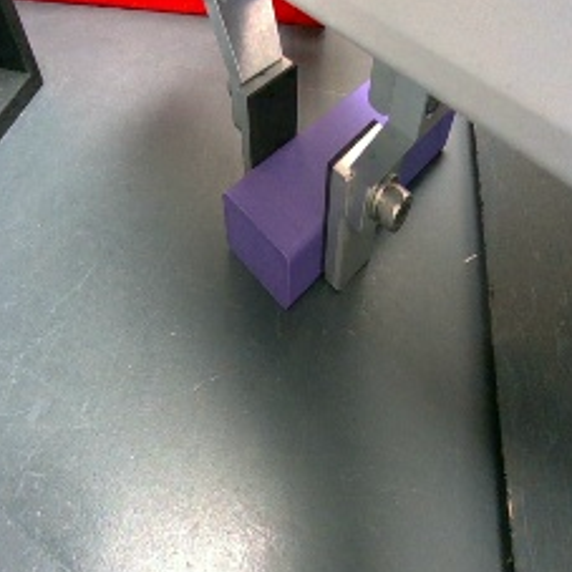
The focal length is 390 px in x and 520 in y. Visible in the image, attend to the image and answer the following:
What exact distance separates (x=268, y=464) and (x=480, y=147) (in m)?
0.131

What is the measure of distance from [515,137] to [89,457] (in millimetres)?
117

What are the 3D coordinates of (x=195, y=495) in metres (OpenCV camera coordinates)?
(-0.025, 0.043, 0.105)

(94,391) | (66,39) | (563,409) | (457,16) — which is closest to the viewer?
(457,16)

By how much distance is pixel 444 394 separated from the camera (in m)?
0.120

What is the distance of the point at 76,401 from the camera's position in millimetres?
117

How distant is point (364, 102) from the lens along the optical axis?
17.5cm

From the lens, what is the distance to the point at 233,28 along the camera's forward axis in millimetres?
134

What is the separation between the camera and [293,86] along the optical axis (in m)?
0.152

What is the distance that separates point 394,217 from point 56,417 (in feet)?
0.365

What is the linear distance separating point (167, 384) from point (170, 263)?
0.037 metres

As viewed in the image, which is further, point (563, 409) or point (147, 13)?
point (147, 13)

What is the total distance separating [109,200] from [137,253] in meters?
0.027

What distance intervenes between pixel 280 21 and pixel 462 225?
14.3 centimetres

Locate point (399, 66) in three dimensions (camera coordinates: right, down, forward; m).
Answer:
(0.021, -0.030, 0.073)

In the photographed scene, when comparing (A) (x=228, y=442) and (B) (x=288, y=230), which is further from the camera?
(B) (x=288, y=230)

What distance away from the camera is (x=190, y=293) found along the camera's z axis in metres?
0.138

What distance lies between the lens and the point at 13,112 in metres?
0.181

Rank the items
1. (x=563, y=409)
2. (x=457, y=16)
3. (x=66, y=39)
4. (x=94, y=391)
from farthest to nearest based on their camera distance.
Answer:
(x=66, y=39) > (x=94, y=391) > (x=563, y=409) > (x=457, y=16)

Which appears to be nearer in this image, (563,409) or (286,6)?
(563,409)

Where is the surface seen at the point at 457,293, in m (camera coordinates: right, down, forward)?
(0.061, 0.002, 0.139)

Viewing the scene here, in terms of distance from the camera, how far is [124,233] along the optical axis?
15.0 centimetres

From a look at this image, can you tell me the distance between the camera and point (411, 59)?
0.070 meters
